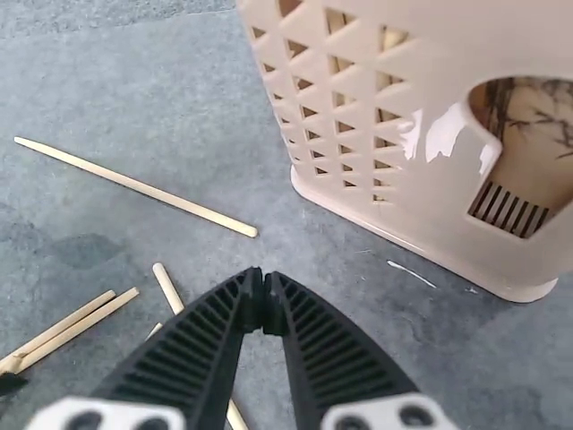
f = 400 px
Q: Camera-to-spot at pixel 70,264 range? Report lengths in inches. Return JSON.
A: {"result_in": 9.5}
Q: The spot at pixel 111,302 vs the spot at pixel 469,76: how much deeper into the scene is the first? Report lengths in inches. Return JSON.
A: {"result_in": 5.1}
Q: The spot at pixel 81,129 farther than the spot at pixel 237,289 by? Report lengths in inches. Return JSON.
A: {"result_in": 6.4}
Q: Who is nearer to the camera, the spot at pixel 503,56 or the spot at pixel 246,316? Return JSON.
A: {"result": "spot at pixel 503,56"}
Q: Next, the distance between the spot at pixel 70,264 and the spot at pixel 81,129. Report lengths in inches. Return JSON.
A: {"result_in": 4.0}
